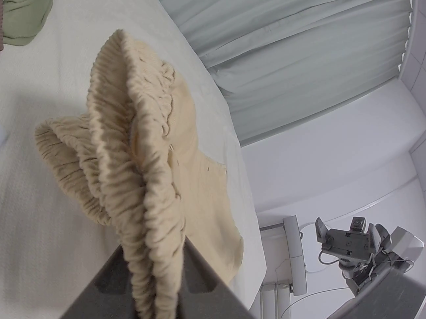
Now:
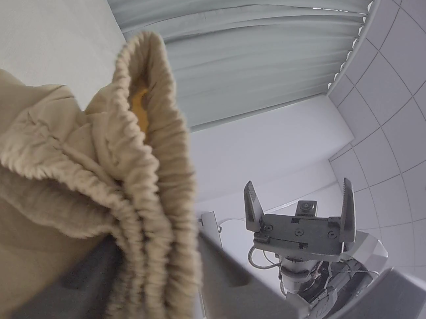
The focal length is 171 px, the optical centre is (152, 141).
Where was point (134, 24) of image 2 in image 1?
[207, 48]
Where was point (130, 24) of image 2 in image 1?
[203, 48]
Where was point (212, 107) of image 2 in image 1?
[289, 109]
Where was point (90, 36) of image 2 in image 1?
[194, 83]
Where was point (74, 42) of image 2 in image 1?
[192, 97]
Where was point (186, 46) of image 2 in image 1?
[257, 58]
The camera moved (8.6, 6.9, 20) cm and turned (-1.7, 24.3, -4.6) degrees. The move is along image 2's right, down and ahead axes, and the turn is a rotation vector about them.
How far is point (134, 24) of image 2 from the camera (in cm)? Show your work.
Same point in image 1: (207, 48)
Lens distortion: too large to triangulate
Depth ≈ 99.9 cm
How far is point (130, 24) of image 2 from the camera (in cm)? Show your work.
Same point in image 1: (203, 48)
Lens distortion: too large to triangulate
Depth ≈ 99.7 cm
